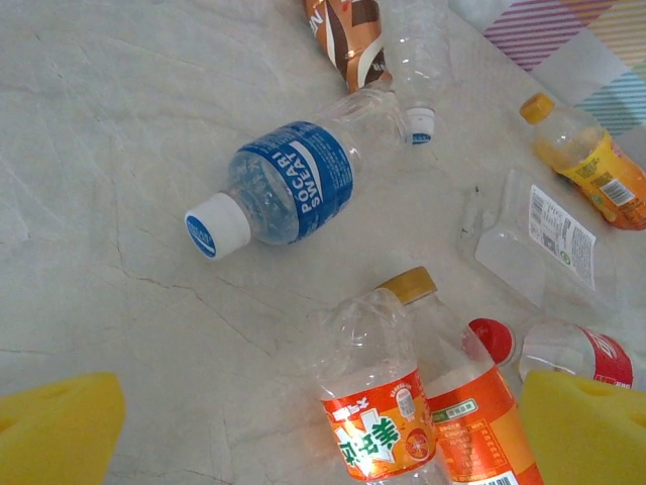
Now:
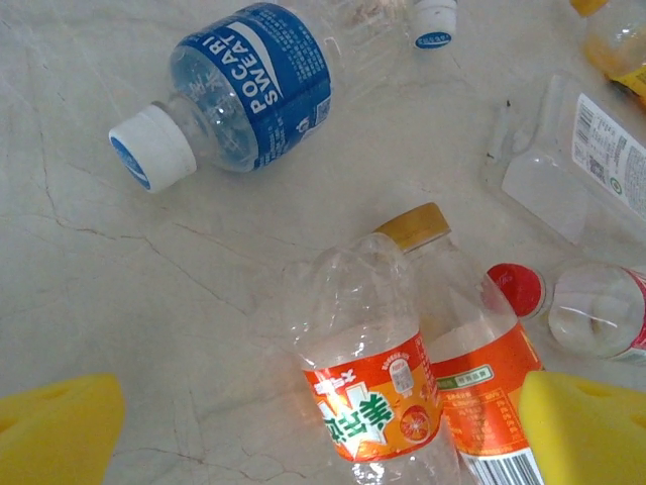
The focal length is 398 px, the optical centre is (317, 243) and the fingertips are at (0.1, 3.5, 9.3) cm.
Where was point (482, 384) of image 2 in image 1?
[469, 415]
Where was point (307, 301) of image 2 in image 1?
[327, 341]
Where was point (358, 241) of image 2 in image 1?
[367, 295]
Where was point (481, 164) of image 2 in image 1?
[458, 237]
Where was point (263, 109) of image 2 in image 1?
[309, 210]
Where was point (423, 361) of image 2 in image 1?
[421, 392]
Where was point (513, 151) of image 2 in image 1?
[482, 227]
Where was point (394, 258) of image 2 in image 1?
[396, 308]
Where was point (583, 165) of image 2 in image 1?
[538, 240]
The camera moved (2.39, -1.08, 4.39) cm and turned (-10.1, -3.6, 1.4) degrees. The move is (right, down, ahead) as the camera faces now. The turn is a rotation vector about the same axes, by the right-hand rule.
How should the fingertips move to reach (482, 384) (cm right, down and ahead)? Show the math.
Same point in image 1: (469, 415)
Lens distortion: small
Without the rotation = (469, 415) rotated by (10.1, 3.6, -1.4) degrees = (492, 336)
Disparity in y = 336 - 384 = -48 px
Pixels from centre = 336 - 243 = 93 px
Depth = (focal length × move down - pixels from centre × move ahead) / disparity = (398 × (-1.08) - 93 × 4.39) / (-48) = (-429.84 - 408.27) / (-48) = -838.11 / (-48) = 17.5 cm
Right of the camera = (x - centre x) × depth / focal length = (482 - 317) × 17.5 / 398 = 7.3 cm
Down from the camera = (y - centre y) × depth / focal length = (384 - 243) × 17.5 / 398 = 6.2 cm
From the fingertips = (right, down, depth) - fingertips = (7.3, 6.2, 17.5) - (0.1, 3.5, 9.3) = (7.2, 2.7, 8.2) cm
Between the fingers? no
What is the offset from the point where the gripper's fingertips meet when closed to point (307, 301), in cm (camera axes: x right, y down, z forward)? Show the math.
Same point in image 1: (327, 341)
Lens distortion: small
Without the rotation = (327, 341) rotated by (10.1, 3.6, -1.4) degrees = (353, 269)
Disparity in x = 353 - 307 = 46 px
Pixels from centre = 353 - 317 = 36 px
Depth = (focal length × move right - pixels from centre × move ahead) / disparity = (398 × 2.39 - 36 × 4.39) / 46 = (951.22 - 158.04) / 46 = 793.18 / 46 = 17.2 cm
Right of the camera = (x - centre x) × depth / focal length = (307 - 317) × 17.2 / 398 = -0.4 cm
Down from the camera = (y - centre y) × depth / focal length = (301 - 243) × 17.2 / 398 = 2.5 cm
From the fingertips = (right, down, depth) - fingertips = (-0.4, 2.5, 17.2) - (0.1, 3.5, 9.3) = (-0.5, -1.0, 7.9) cm
Between the fingers? no
